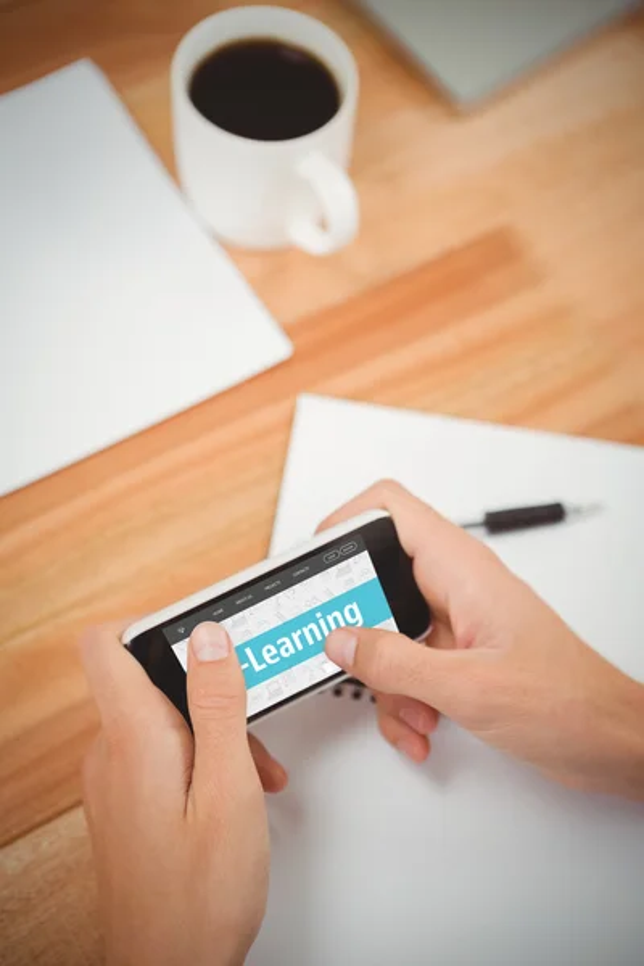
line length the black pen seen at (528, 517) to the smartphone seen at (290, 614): 0.138 metres
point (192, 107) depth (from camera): 0.653 metres
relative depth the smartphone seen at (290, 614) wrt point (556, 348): -0.113 metres
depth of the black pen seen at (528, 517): 0.674 metres
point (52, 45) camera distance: 0.766 metres
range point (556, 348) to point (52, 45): 0.317 metres
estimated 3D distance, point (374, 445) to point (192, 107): 0.181 metres
